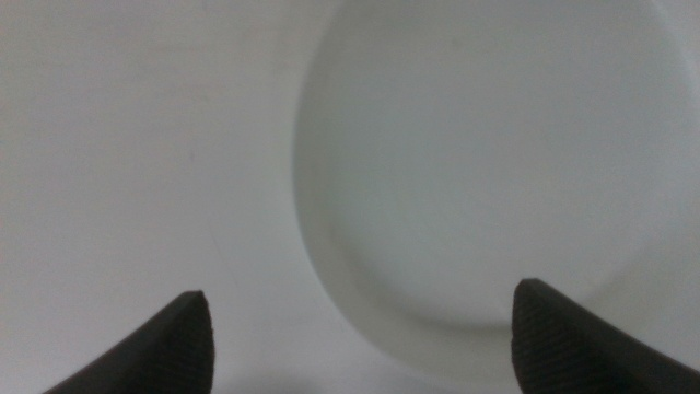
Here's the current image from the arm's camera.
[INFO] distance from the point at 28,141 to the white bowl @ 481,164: 15.7 cm.
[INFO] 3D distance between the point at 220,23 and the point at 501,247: 13.4 cm.
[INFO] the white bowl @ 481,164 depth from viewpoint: 19.0 cm.
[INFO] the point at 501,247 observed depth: 19.9 cm.
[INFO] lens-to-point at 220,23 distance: 16.3 cm.
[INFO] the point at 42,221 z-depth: 16.8 cm.
